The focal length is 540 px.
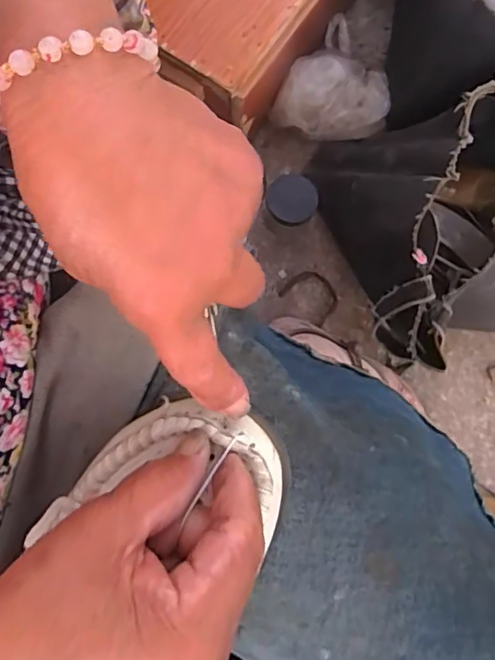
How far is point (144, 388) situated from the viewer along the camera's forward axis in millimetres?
297

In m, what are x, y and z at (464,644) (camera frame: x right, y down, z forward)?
(0.095, 0.129, 0.278)

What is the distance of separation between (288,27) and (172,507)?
527 mm

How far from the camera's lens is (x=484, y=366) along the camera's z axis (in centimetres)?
71.8

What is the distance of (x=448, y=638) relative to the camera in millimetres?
278

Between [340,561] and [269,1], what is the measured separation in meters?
0.537

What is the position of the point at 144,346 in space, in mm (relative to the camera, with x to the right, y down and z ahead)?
(-56, 2, 297)

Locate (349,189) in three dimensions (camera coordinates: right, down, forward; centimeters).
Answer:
(11.8, -17.1, 60.1)

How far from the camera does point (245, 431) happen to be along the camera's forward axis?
25.5 cm

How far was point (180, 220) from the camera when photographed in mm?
179

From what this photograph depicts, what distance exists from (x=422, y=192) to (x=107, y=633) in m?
0.421

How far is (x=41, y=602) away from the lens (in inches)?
7.65

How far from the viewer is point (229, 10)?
52.8cm

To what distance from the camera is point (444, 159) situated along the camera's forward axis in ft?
1.588

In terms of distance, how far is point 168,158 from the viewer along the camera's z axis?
176 millimetres

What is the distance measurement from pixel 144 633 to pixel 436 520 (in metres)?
0.172

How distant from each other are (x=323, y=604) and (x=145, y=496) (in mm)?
114
